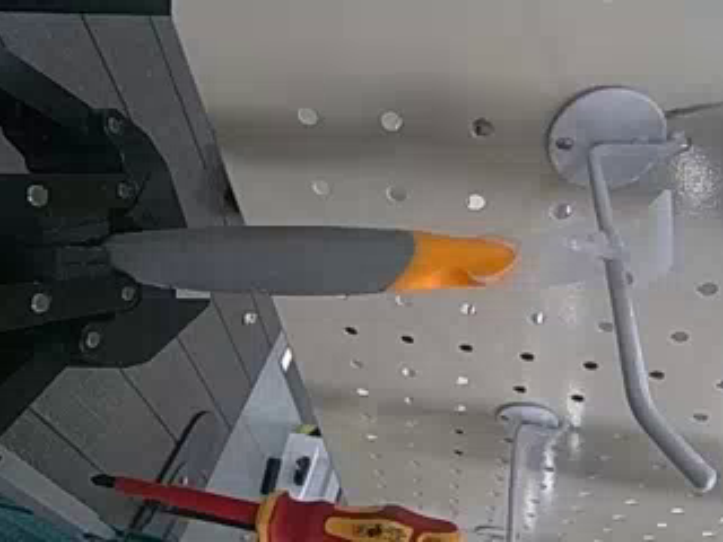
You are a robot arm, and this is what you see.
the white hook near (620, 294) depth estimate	4 inches.
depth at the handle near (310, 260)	4 inches.
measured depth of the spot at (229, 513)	10 inches.
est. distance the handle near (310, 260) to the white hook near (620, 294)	3 inches.
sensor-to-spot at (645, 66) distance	5 inches.
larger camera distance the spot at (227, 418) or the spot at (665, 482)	The spot at (227, 418).
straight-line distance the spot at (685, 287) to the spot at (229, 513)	9 inches.
